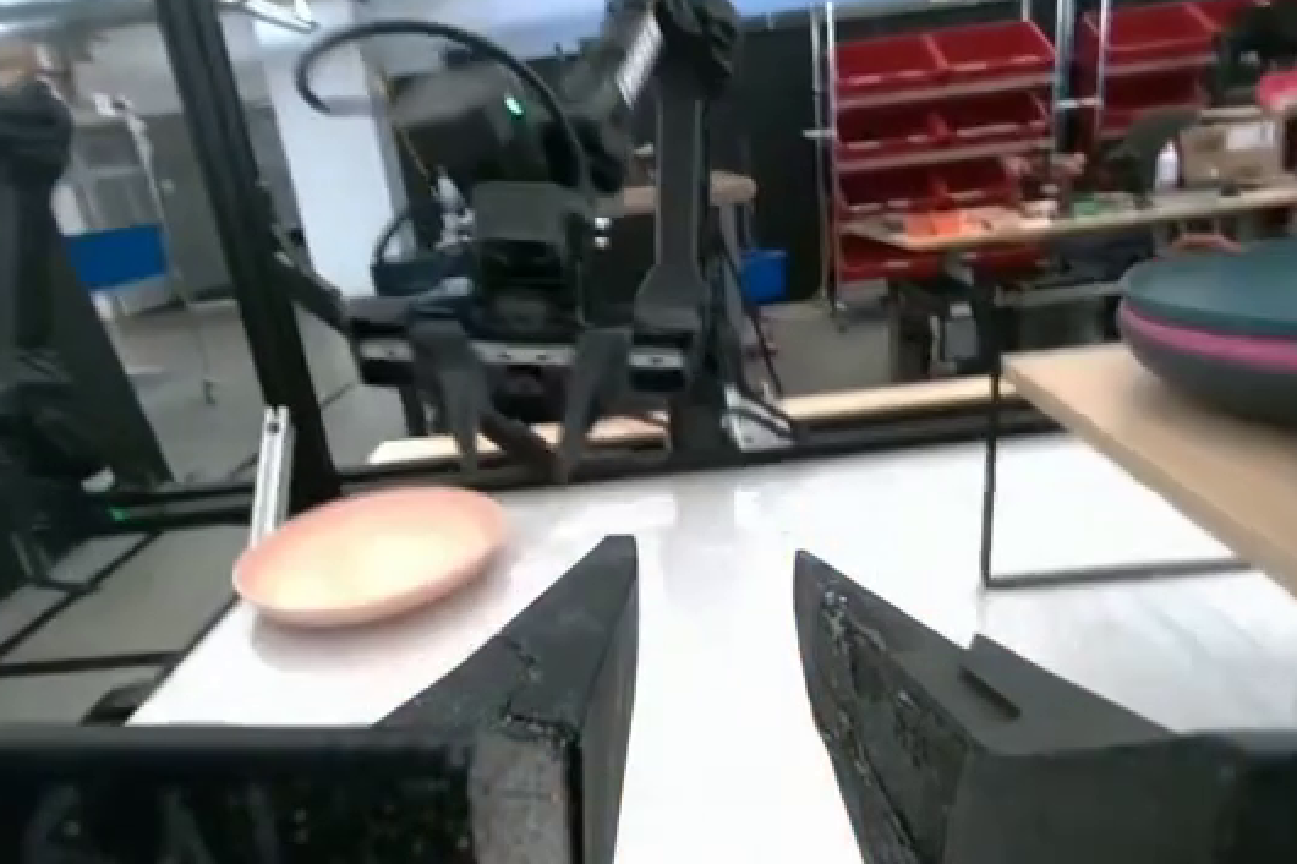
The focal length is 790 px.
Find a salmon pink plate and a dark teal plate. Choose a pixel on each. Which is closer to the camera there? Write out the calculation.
Salmon pink plate: pixel (370, 556), depth ≈ 59.2 cm
Dark teal plate: pixel (1278, 287), depth ≈ 30.8 cm
Comparison: 30.8 < 59.2
Closer to the camera: dark teal plate
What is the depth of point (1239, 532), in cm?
23.8
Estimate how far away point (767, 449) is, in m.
0.669
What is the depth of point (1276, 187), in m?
2.545
